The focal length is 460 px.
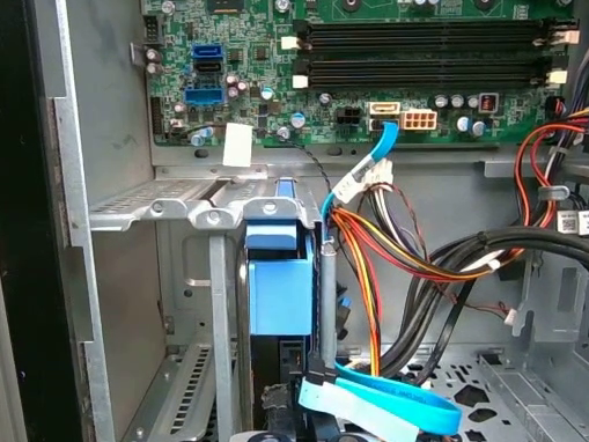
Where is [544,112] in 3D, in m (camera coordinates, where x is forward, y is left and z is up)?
(0.281, -0.148, 0.064)

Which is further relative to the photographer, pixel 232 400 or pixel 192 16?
pixel 192 16

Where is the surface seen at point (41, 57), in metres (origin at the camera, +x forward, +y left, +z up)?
(0.124, 0.070, 0.046)

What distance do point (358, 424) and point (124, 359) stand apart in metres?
0.13

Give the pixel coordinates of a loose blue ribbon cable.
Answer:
(390, 403)

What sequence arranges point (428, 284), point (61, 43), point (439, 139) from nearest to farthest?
1. point (61, 43)
2. point (428, 284)
3. point (439, 139)

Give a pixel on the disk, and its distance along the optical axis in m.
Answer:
(280,289), 0.153 m

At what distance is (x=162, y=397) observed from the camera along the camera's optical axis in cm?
25.2

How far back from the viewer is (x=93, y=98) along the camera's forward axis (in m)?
0.20

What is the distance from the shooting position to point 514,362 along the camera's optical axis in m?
0.32

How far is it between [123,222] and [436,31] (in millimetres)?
211

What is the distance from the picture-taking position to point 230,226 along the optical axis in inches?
5.77

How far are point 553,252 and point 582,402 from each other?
96 mm

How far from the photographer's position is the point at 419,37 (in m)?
0.27

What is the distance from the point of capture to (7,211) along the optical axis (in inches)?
5.05

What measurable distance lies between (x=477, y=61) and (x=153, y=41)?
18.6 centimetres

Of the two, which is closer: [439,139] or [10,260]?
[10,260]

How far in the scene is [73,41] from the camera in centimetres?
17.8

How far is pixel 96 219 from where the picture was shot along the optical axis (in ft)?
0.49
